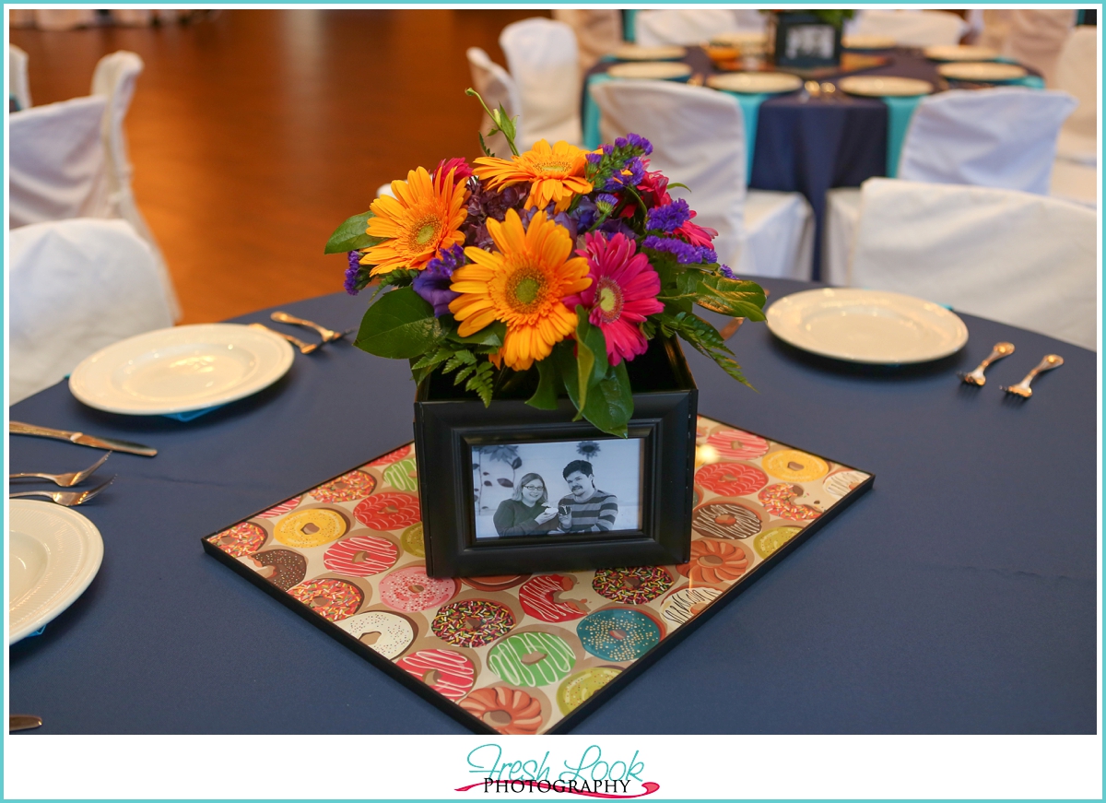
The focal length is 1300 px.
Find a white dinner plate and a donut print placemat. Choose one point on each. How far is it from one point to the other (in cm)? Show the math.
White dinner plate: at (181, 370), depth ≈ 139.5 cm
Donut print placemat: at (530, 615), depth ≈ 105.2 cm
Gap across the image ≈ 43.5 cm
Depth gap = 139.5 - 105.2 = 34.3 cm
Total distance = √(gap across the image² + depth gap²) = √(43.5² + 34.3²) = 55.4 cm
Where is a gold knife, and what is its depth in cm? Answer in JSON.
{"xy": [81, 439], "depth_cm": 127.0}
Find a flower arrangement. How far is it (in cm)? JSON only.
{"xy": [538, 272], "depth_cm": 95.3}
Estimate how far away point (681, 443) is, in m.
1.043
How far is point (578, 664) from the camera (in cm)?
100.4
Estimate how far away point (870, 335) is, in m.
1.466
